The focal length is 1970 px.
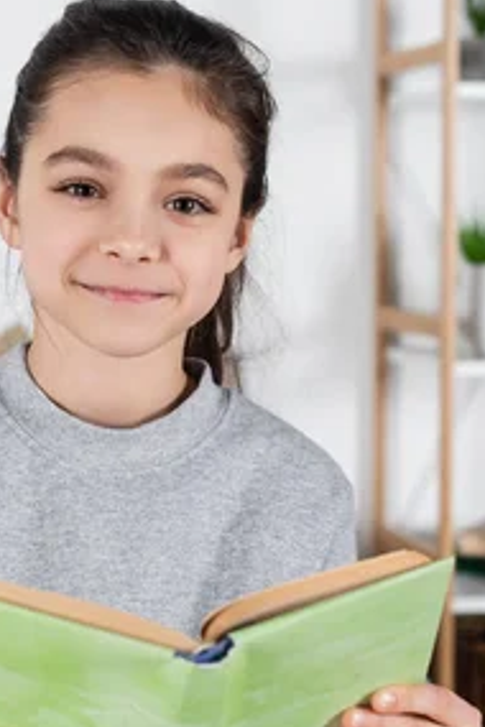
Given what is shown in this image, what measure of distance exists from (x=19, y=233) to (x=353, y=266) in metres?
1.66

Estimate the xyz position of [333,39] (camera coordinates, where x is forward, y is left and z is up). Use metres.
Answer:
(2.98, -0.14, 0.49)

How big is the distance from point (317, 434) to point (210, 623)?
6.52 feet

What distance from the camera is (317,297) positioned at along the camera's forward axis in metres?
3.01

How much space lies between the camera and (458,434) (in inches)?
120

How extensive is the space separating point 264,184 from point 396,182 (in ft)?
5.08

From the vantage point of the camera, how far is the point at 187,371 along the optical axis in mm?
1495

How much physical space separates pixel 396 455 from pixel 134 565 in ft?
5.78

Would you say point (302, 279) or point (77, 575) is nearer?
point (77, 575)

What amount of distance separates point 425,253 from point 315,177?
21cm

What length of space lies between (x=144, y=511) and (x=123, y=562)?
39 millimetres

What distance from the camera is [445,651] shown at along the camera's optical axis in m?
2.74

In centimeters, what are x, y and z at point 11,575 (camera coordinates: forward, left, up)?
(130, 15, -14)

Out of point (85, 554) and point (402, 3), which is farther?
point (402, 3)

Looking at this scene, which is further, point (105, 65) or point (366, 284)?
point (366, 284)

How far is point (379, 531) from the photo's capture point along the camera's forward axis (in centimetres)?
303

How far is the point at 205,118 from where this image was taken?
4.45 feet

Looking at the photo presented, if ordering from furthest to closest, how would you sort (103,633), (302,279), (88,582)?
1. (302,279)
2. (88,582)
3. (103,633)

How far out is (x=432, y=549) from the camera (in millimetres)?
2889

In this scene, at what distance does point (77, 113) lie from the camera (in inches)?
52.5

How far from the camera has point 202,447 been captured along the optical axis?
4.49 feet

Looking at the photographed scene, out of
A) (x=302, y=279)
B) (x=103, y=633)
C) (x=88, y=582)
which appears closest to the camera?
(x=103, y=633)

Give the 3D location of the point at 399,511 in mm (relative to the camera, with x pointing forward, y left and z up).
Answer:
(3063, -244, -230)
